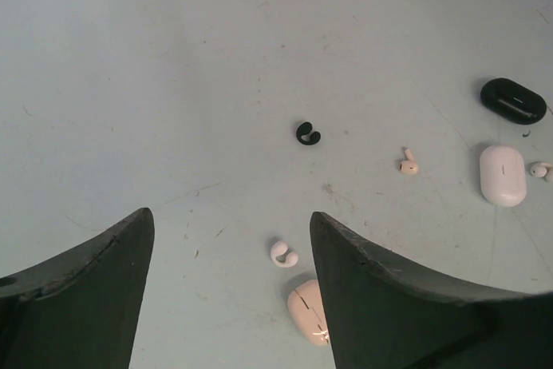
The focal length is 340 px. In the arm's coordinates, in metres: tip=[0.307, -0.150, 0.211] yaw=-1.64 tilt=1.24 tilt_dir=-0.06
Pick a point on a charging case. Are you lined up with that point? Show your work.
Charging case: pixel (503, 164)
Spot straight below the gripper: (234, 267)
Gap right in the image ≈ 0.275 m
Gap up in the image ≈ 0.098 m
Image right, in the arm's axes = (cos(yaw), sin(yaw)) = (cos(-1.64), sin(-1.64)) = (-0.069, -0.998)
Image up, in the arm's axes = (-sin(yaw), cos(yaw)) = (0.998, -0.069)
Move = gap right * image right + gap up * image up = 0.275 * (-0.069, -0.998) + 0.098 * (0.998, -0.069) = (0.079, -0.281) m
Target = tip + move = (0.307, -0.150) + (0.079, -0.281) = (0.386, -0.431) m
Length of the move = sqrt(0.079^2 + (-0.281)^2) = 0.292 m
Lined up (within 0.02 m)? 0.292 >= 0.02, so no
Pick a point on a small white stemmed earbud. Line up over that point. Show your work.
Small white stemmed earbud: pixel (543, 169)
Spot straight below the gripper: (234, 267)
Gap right in the image ≈ 0.328 m
Gap up in the image ≈ 0.099 m
Image right, in the arm's axes = (cos(yaw), sin(yaw)) = (cos(-1.64), sin(-1.64)) = (-0.069, -0.998)
Image up, in the arm's axes = (-sin(yaw), cos(yaw)) = (0.998, -0.069)
Move = gap right * image right + gap up * image up = 0.328 * (-0.069, -0.998) + 0.099 * (0.998, -0.069) = (0.076, -0.334) m
Target = tip + move = (0.307, -0.150) + (0.076, -0.334) = (0.383, -0.484) m
Length of the move = sqrt(0.076^2 + (-0.334)^2) = 0.343 m
Lined up before moving (within 0.02 m)? 0.343 >= 0.02, so no
